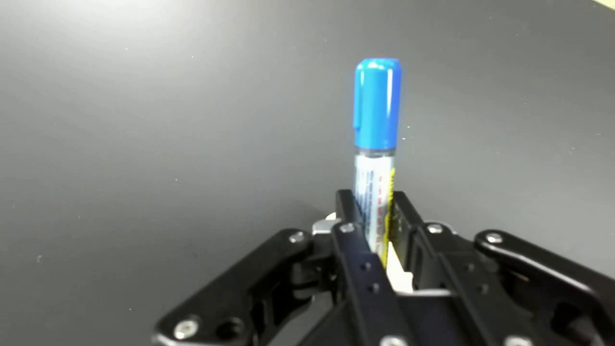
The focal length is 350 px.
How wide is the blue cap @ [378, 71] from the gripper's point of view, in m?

Approximately 0.019 m

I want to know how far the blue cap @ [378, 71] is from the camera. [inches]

Approximately 5.6 in

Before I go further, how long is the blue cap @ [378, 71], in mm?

Approximately 37 mm

